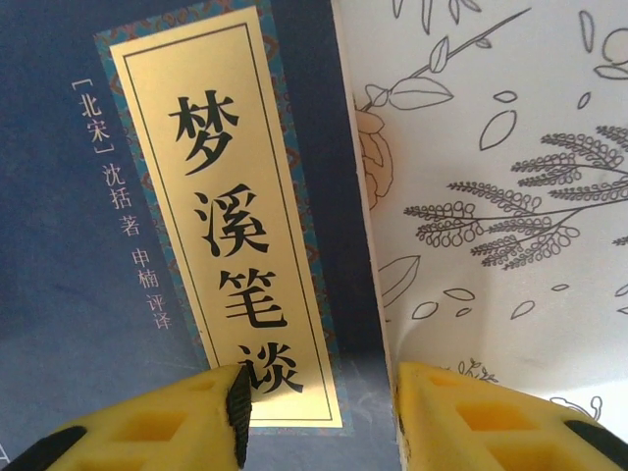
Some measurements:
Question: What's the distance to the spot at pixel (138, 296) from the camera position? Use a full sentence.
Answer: By my estimate, the spot at pixel (138, 296) is 9.2 cm from the camera.

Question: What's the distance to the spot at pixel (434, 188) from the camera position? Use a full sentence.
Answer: By my estimate, the spot at pixel (434, 188) is 8.0 cm from the camera.

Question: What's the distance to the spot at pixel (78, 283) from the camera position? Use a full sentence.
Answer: By my estimate, the spot at pixel (78, 283) is 9.4 cm from the camera.

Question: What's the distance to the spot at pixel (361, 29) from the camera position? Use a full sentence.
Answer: By my estimate, the spot at pixel (361, 29) is 7.3 cm from the camera.

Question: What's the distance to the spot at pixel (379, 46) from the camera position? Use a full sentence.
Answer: By my estimate, the spot at pixel (379, 46) is 7.3 cm from the camera.

